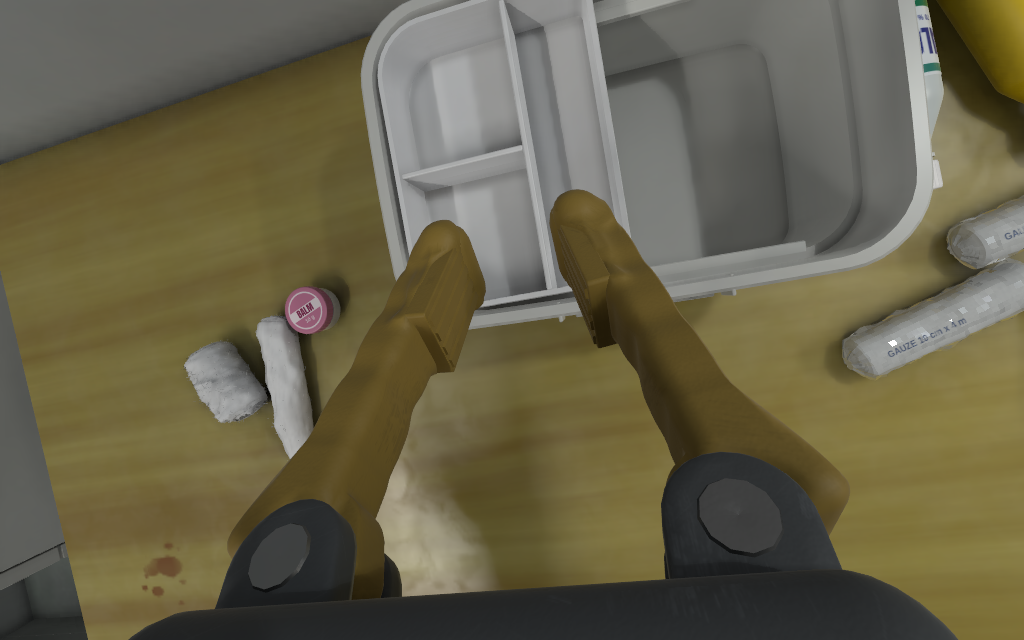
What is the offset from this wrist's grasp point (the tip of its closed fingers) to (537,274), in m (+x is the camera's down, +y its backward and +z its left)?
(-0.005, -0.118, -0.014)

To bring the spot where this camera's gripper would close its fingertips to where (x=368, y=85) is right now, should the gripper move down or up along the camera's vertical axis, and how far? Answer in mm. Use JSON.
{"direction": "up", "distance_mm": 103}

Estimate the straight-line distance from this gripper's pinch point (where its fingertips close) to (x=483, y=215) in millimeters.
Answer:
130

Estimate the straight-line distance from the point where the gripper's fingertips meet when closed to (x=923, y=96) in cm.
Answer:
19.6

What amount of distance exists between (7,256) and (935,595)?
842mm

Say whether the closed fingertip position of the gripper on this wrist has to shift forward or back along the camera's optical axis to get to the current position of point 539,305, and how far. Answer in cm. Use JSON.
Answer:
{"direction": "forward", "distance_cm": 8.8}

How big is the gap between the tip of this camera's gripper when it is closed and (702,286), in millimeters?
115

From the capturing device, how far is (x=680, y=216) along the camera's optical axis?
0.31 metres

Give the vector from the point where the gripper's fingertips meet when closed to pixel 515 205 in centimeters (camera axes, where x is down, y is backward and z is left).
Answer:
(-4.5, -11.8, -0.1)

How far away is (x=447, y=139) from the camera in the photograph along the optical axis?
257 mm

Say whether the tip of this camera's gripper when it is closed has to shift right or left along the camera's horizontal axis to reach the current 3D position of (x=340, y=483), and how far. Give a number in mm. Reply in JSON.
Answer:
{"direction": "left", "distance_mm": 32}

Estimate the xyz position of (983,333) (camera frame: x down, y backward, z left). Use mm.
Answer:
(9, -281, -308)

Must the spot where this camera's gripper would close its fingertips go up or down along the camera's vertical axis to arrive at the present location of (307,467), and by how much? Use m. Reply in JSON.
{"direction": "down", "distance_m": 0.049}

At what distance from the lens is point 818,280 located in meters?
0.30

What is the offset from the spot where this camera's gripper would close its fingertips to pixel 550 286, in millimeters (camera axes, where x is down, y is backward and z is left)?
(5, -86, -19)

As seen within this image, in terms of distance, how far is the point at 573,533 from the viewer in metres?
0.34

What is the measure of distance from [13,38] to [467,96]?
1.007 ft

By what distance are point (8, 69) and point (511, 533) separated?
19.89 inches

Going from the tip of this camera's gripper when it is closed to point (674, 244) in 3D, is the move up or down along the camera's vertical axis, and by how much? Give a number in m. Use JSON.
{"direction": "up", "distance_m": 0.032}

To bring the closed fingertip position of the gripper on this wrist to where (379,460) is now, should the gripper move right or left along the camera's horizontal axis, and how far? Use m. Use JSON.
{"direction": "left", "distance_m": 0.028}
